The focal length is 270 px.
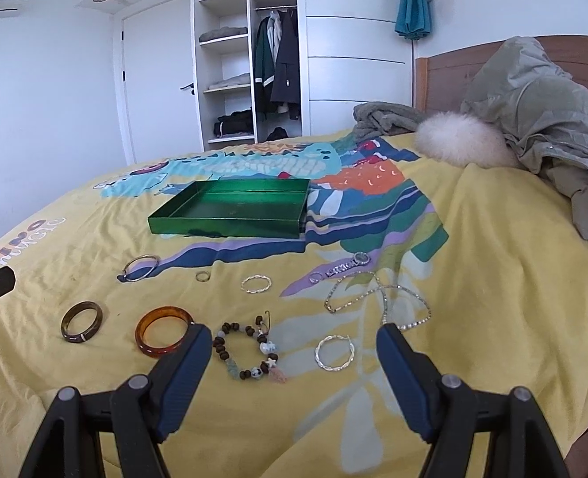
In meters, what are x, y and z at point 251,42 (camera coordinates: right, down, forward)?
(-0.282, -1.321, 1.453)

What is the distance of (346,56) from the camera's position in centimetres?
140.4

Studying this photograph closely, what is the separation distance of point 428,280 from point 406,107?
0.947m

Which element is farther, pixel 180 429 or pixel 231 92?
pixel 231 92

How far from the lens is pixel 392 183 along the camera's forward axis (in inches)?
20.89

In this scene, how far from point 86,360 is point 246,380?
0.208 metres

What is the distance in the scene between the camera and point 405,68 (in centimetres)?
139.5

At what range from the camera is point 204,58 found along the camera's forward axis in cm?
156.6

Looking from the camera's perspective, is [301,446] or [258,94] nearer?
[301,446]

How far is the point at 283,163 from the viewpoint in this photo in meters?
0.850

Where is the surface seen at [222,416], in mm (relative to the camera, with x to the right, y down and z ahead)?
(-62, 152, 191)

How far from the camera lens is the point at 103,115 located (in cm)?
193.0

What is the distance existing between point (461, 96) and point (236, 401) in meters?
1.226

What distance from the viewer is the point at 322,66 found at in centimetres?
145.2

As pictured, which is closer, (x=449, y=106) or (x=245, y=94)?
(x=449, y=106)

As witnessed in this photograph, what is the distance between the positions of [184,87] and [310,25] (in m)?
1.274

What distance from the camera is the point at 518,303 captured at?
0.561ft
